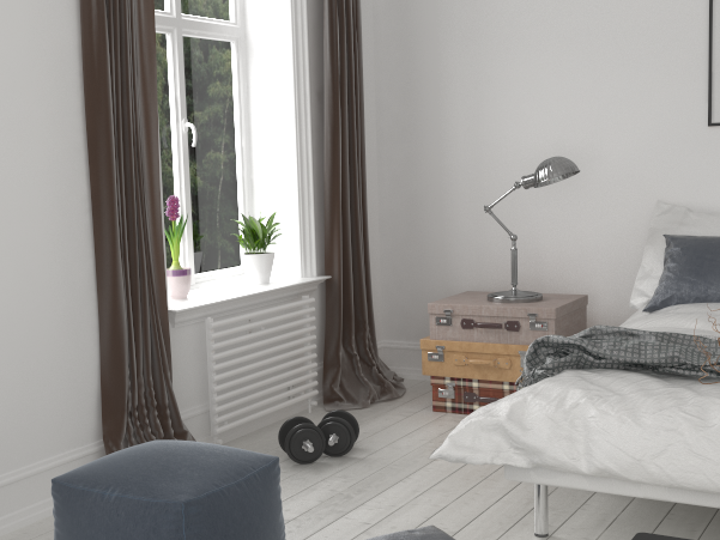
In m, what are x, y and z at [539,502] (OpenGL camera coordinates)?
(0.59, -0.77, -3.57)

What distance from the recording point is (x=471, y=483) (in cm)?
420

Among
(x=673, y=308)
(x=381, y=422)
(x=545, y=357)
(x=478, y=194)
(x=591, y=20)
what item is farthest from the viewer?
(x=478, y=194)

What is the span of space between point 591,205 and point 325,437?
6.58 feet

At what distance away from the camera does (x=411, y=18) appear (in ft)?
19.7

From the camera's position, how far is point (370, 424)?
203 inches

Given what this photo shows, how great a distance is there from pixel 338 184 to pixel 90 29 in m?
1.88

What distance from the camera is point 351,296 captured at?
5670 millimetres

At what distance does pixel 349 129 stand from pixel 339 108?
0.59 feet

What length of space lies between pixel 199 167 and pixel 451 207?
150cm

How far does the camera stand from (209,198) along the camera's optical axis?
211 inches

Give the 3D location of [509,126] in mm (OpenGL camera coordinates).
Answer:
(794, 766, -5798)

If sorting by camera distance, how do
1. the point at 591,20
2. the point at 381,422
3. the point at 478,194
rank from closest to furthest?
1. the point at 381,422
2. the point at 591,20
3. the point at 478,194

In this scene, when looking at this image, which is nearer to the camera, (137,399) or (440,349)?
(137,399)

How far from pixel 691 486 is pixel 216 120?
3.12m

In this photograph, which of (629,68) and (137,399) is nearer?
(137,399)

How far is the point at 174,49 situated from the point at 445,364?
203 centimetres

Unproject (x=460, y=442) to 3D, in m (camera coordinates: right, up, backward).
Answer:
(0.32, -0.56, -3.47)

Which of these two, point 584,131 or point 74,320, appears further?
point 584,131

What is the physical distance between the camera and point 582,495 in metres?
4.03

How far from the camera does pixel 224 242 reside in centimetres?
548

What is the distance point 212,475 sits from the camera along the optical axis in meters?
3.05

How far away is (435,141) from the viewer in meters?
6.01
